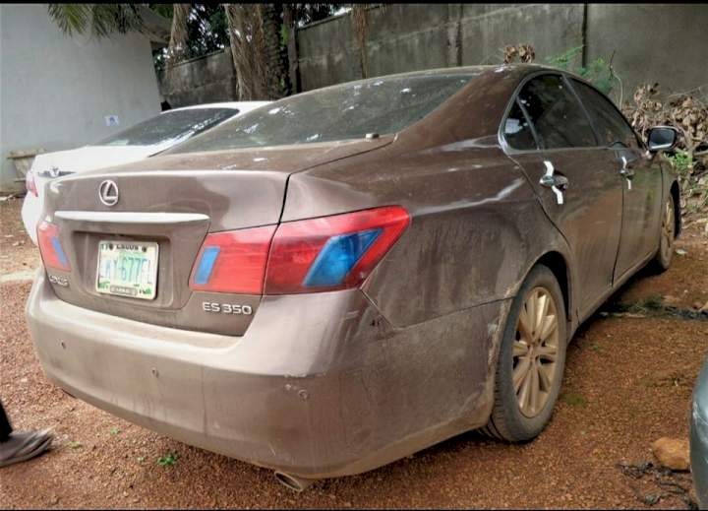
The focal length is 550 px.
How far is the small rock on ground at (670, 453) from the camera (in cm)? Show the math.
Edge pixels: (652, 452), (689, 452)
Real size ≈ 13.4 cm
Apparent size = 689 − 652 = 37 px
Depth = focal length × real size ÷ apparent size = 550 × 13.4 ÷ 37 = 199.2 cm
